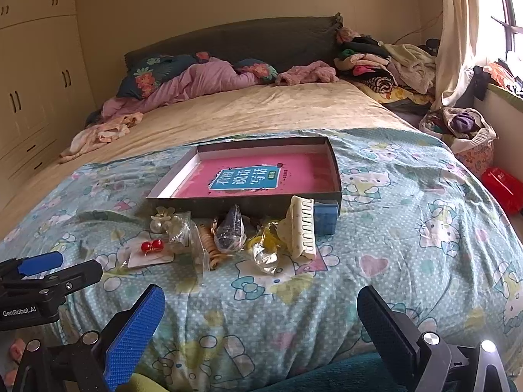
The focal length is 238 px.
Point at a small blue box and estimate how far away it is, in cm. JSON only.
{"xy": [326, 215], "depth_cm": 28.7}
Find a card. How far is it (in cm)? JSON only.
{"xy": [151, 259], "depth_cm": 30.4}
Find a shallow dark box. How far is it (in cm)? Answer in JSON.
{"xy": [248, 202], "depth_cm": 32.5}
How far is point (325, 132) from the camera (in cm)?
58.7
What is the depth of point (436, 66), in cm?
109.1
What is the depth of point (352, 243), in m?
0.275
